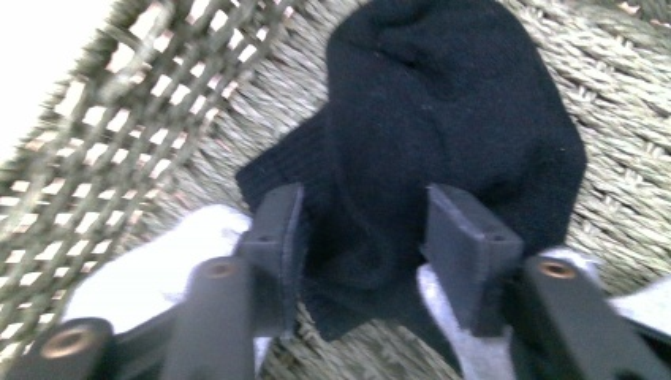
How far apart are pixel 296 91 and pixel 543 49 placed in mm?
89

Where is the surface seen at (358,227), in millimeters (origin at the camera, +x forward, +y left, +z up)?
(103, -7, -12)

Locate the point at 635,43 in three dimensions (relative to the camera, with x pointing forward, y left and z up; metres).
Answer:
(0.111, -0.098, 0.047)

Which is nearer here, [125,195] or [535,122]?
[535,122]

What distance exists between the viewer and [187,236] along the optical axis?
10.6cm

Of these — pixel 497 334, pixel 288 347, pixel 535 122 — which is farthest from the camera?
pixel 288 347

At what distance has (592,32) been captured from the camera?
11.4 cm

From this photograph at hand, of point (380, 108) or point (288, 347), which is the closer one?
point (380, 108)

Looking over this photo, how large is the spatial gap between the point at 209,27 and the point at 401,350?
0.411 ft

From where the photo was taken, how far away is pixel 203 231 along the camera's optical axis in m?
0.11

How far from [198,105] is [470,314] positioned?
11.3 cm

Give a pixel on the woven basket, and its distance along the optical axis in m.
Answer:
(119,119), 0.104 m

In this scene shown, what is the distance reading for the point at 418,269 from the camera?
0.318 ft

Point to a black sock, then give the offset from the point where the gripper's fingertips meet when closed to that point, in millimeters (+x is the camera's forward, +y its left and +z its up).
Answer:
[450,119], offset (-14, -24, 26)

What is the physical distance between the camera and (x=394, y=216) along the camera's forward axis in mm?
99

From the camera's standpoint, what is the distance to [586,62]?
114 mm

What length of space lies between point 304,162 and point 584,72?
9.8 cm

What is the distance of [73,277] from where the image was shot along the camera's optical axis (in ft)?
0.44

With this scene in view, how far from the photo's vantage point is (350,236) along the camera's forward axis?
105 millimetres
